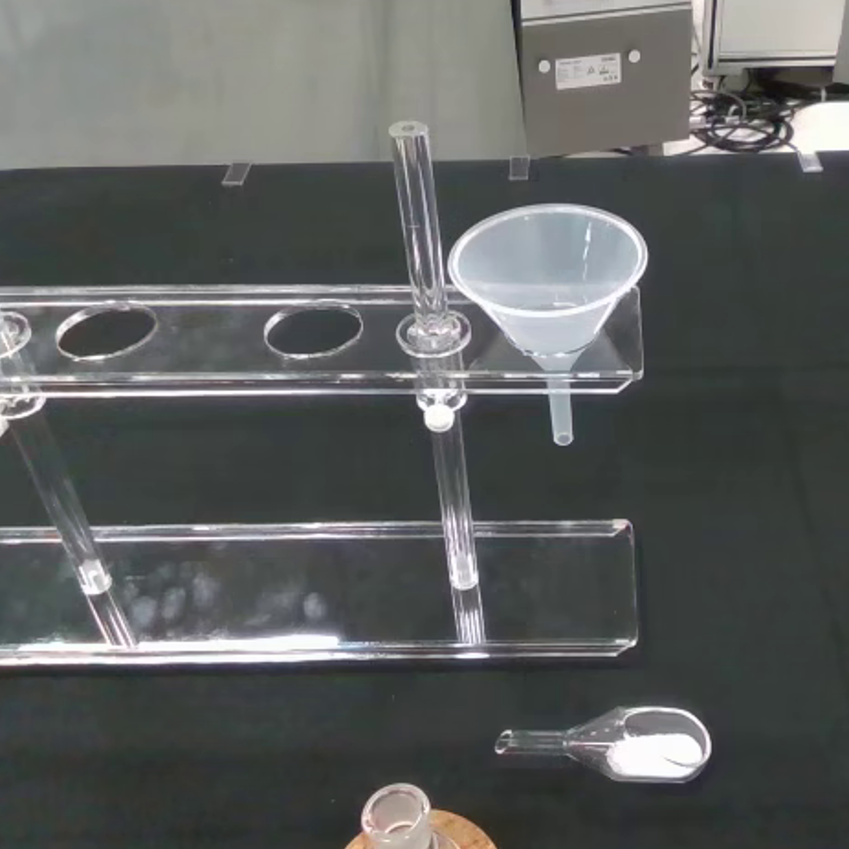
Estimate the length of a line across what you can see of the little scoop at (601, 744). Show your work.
True span ≈ 10.8 cm
Edge pixels: (496, 744), (710, 744)
Span in the image = 710 − 496 = 214 px
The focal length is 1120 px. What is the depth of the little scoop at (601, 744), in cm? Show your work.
Depth = focal length × true span / span in the image = 1120 × 10.8 / 214 = 56.5 cm
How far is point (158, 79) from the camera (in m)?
1.686
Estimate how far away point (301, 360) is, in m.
0.512
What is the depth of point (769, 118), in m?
2.344
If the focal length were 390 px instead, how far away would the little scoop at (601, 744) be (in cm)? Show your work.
Depth = focal length × true span / span in the image = 390 × 10.8 / 214 = 19.7 cm
